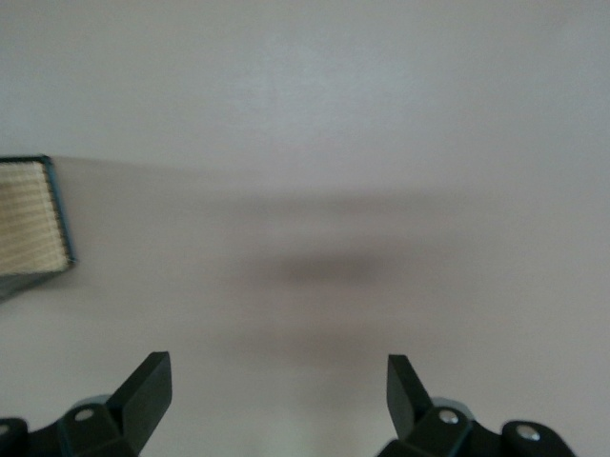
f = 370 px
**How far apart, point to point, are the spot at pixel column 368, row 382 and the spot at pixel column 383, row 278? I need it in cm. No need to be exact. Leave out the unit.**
17

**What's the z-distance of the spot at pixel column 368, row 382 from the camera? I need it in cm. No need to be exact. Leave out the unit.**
56

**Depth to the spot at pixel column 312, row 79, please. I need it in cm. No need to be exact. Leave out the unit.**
46

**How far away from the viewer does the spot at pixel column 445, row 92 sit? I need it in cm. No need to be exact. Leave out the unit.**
46

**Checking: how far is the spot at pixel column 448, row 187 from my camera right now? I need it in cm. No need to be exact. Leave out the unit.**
48

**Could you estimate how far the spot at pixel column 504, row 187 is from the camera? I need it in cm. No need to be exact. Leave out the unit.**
48

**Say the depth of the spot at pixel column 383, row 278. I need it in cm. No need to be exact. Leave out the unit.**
52

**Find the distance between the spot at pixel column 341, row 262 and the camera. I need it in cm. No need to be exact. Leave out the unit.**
52

